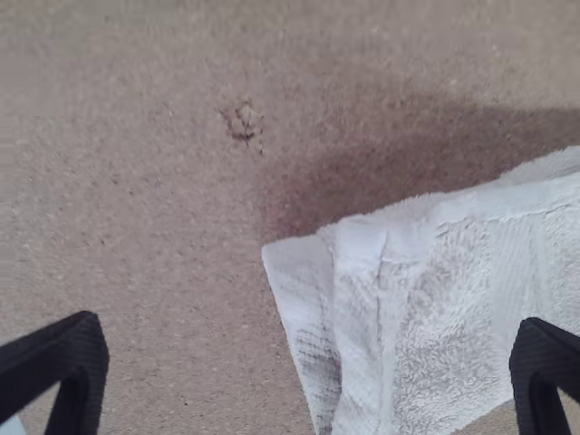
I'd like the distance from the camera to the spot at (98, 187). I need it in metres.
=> 0.161
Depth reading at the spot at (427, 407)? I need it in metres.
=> 0.184
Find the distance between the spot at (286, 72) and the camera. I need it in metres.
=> 0.161
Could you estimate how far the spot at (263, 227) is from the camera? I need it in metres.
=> 0.170
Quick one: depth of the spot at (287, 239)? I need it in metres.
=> 0.171
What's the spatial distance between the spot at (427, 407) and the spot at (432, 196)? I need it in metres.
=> 0.084
